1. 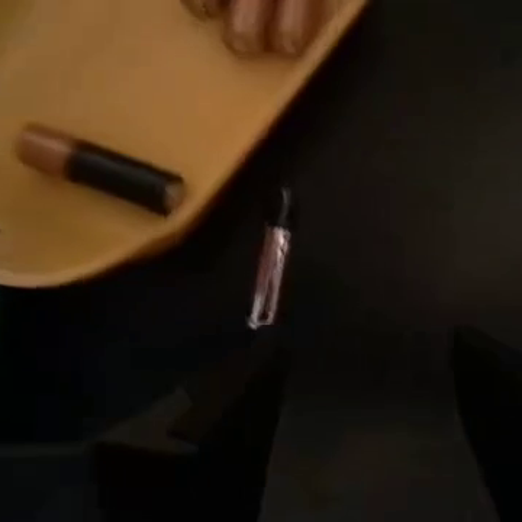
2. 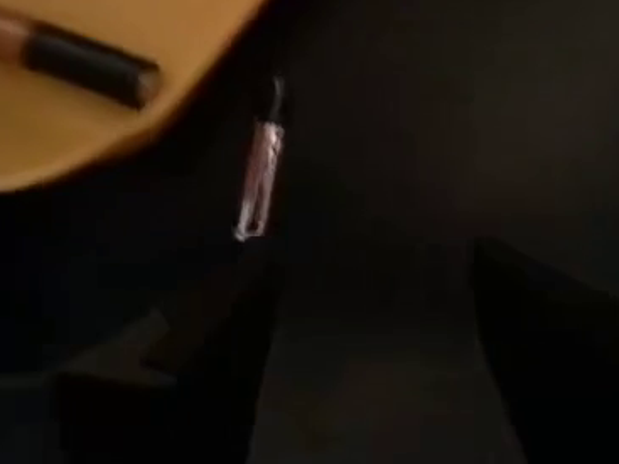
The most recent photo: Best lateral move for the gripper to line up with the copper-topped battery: left.
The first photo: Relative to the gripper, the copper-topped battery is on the left.
